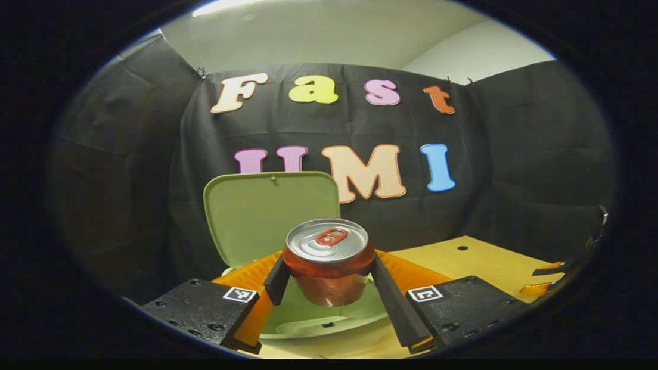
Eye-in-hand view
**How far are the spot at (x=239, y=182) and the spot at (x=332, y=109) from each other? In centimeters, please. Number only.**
75.3

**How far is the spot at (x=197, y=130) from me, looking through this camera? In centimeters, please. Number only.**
76.4

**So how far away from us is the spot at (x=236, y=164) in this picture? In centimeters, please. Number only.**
79.2

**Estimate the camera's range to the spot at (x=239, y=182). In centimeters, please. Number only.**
25.7

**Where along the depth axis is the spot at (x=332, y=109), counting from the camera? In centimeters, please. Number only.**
86.2

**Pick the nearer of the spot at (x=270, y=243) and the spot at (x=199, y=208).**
spot at (x=270, y=243)

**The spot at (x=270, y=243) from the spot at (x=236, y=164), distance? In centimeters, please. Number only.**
64.9

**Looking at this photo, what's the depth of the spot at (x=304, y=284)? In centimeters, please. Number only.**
12.2

